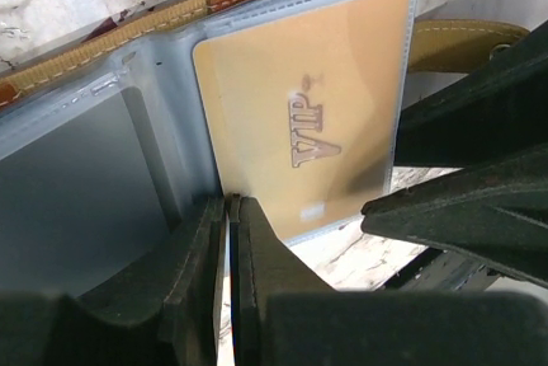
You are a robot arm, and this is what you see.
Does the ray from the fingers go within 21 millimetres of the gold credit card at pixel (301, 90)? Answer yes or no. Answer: No.
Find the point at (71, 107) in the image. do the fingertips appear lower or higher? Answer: Lower.
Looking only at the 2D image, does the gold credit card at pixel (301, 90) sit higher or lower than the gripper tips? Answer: Higher.
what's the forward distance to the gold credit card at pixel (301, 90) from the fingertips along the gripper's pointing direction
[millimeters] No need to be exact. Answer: About 11 millimetres.
